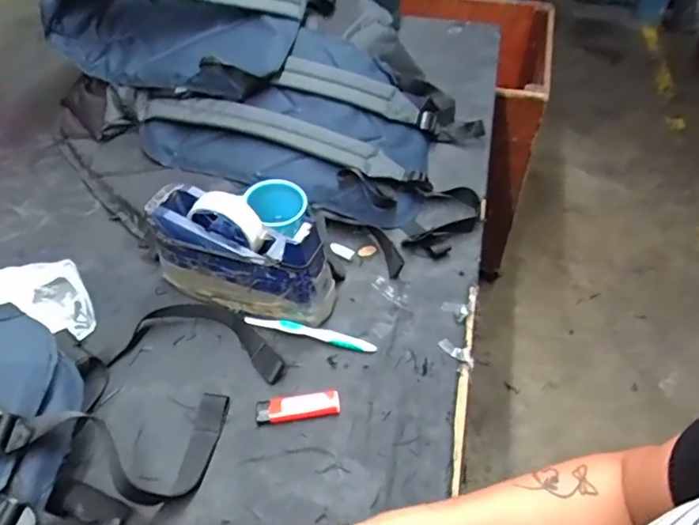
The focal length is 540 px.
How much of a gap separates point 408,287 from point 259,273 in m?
0.185

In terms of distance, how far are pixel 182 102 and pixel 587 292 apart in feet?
4.730

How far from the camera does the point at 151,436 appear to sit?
515 mm

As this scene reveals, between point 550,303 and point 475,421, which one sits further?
point 550,303

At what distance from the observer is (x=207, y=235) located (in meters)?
0.574

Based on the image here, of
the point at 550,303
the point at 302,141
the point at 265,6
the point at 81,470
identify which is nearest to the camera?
the point at 81,470

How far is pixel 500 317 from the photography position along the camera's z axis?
1634 mm

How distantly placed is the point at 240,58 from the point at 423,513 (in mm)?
649

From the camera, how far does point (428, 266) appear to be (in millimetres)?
677

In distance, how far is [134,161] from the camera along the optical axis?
78.9 cm

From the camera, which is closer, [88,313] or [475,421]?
[88,313]

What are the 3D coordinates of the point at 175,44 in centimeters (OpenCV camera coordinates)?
(-25.8, -32.4, 79.9)

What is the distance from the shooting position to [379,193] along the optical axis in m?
0.719

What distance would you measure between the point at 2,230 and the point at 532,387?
129.4cm

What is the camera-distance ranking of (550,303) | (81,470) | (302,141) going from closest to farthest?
(81,470) → (302,141) → (550,303)

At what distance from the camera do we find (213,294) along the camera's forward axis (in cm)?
61.5

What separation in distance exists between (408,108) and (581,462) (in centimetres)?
58.8

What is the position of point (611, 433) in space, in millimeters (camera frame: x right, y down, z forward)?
(704, 459, 1441)

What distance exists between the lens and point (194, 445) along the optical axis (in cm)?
50.5

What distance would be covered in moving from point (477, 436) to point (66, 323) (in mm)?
1082

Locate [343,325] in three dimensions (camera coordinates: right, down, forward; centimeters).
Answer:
(-0.7, 7.1, 60.6)

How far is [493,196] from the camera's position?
5.022 ft

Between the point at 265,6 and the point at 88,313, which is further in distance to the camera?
the point at 265,6
